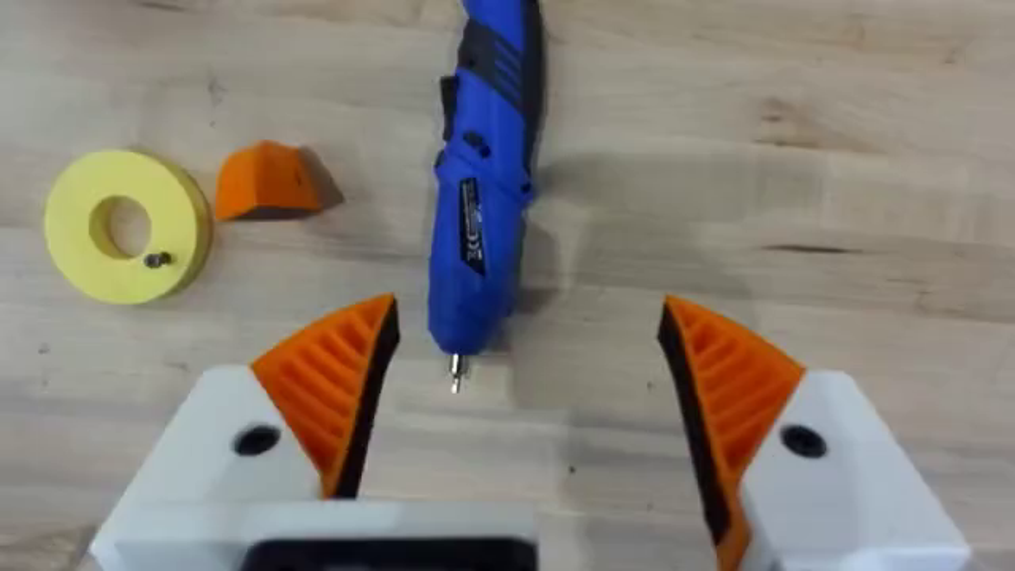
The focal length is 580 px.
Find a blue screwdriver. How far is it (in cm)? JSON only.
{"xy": [484, 176], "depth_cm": 30.8}
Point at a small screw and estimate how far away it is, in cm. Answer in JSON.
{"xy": [153, 257], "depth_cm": 32.7}
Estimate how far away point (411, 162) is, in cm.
34.8
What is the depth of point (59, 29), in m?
0.340
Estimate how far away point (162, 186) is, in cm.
33.5
